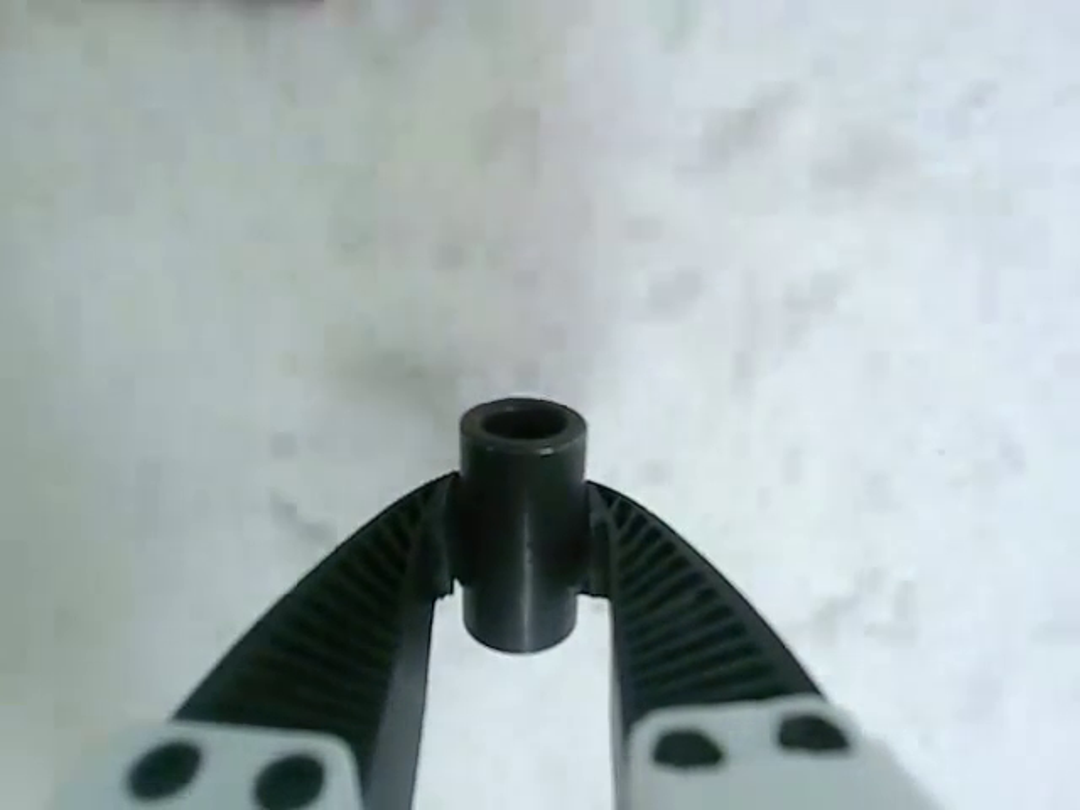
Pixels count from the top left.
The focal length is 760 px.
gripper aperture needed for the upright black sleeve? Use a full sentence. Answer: The real-world width of the upright black sleeve is close to 24 millimeters.
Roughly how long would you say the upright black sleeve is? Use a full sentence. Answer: The longest visible dimension of the upright black sleeve is 43 millimeters.
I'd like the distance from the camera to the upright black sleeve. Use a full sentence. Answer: Measured from the camera, the upright black sleeve is 121 millimeters away.
